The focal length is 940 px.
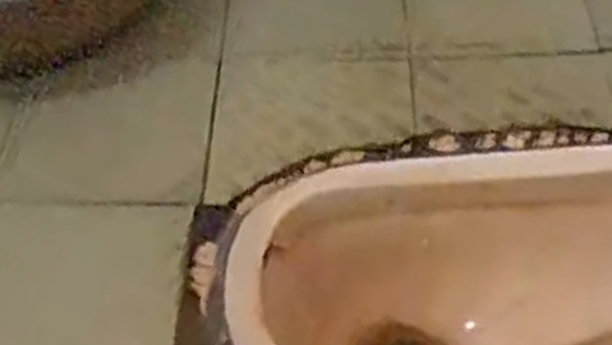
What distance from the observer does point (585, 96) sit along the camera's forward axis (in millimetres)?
987

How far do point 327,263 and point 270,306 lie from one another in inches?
2.77

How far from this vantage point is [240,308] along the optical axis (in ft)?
2.636

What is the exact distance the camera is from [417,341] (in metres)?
1.013

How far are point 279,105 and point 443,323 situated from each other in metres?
0.293

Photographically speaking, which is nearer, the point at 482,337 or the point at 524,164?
the point at 524,164

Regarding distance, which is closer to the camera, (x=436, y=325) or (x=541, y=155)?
(x=541, y=155)

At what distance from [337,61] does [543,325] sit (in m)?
0.368

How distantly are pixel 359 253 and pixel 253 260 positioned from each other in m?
0.132

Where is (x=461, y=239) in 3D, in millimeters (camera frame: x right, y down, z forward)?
(162, 70, 980)

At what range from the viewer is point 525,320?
3.402 ft

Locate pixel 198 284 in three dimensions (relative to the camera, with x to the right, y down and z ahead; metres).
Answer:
(-0.092, 0.096, 0.820)

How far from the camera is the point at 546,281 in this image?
1024 mm

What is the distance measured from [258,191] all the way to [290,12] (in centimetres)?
23.7

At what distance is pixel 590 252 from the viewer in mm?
1018

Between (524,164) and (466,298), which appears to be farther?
(466,298)

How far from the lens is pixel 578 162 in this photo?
0.913 meters

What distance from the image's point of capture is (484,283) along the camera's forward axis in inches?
39.74

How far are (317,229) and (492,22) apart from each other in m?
0.317

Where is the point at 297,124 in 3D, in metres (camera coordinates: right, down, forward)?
(-0.009, -0.051, 1.001)

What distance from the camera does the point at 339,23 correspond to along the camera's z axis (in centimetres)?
102.2
